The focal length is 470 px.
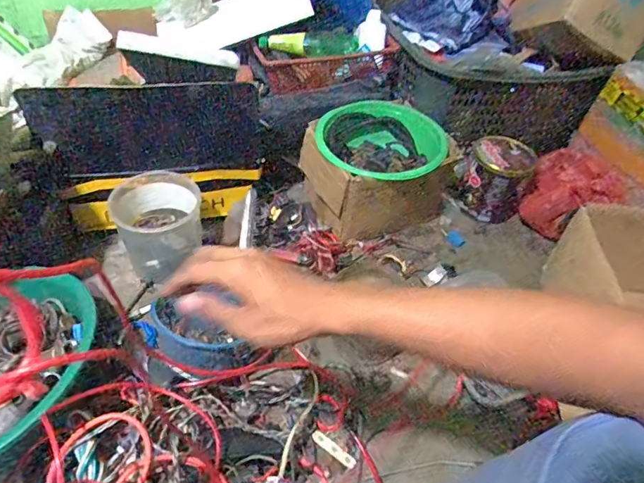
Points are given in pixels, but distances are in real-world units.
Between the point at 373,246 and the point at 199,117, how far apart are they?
446 millimetres

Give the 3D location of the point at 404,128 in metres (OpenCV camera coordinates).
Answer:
(0.177, -0.243, 1.015)

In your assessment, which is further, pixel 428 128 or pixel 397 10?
pixel 397 10

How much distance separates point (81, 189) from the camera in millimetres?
885

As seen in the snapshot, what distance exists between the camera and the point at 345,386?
804 mm

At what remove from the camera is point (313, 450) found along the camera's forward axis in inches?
28.62

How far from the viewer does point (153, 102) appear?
34.61 inches

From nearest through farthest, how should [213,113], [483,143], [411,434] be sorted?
[411,434]
[213,113]
[483,143]

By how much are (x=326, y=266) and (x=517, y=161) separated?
50.0 centimetres

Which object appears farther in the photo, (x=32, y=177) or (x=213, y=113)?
(x=213, y=113)

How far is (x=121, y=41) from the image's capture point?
2.446 feet

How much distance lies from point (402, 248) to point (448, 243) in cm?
10.5

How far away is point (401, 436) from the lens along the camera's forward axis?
763 millimetres

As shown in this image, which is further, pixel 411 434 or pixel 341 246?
pixel 341 246

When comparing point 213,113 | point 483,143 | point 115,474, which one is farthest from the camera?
point 483,143

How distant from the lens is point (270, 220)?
1003 mm

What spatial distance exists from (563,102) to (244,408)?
2.980 feet

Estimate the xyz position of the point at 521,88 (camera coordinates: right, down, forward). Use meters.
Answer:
(0.443, -0.340, 1.054)

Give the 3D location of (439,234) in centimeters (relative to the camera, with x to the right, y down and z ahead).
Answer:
(26.6, -1.7, 107.4)

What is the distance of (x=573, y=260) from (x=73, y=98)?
96.6cm

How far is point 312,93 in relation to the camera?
1.049 m

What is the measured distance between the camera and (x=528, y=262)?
1071 mm

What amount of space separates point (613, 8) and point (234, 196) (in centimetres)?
82.9
